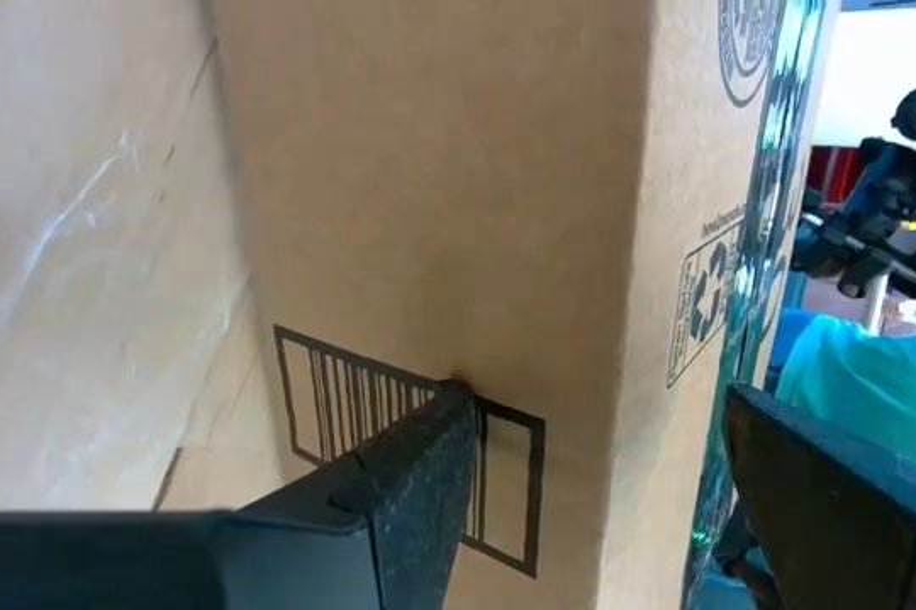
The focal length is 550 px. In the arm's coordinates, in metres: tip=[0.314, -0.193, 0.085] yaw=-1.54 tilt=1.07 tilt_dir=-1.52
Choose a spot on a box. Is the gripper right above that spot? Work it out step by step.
Box: at (501, 160)
Going straight down, the gripper lands at: (584, 405)
Offset right in the picture ≈ -0.017 m
Offset up in the picture ≈ 0.048 m
Picture right, in the arm's axes = (cos(yaw), sin(yaw)) = (cos(-1.54), sin(-1.54)) = (0.031, -1.000)
Picture up, in the arm's axes = (-sin(yaw), cos(yaw)) = (1.000, 0.031)
Move = offset right × picture right + offset up × picture up = -0.017 × (0.031, -1.000) + 0.048 × (1.000, 0.031) = (0.047, 0.018) m
Goal = tip + move = (0.314, -0.193) + (0.047, 0.018) = (0.361, -0.175) m
Length of the move = √(0.047² + 0.018²) = 0.050 m
Lined up (within 0.02 m)? 0.050 ≥ 0.02, so no
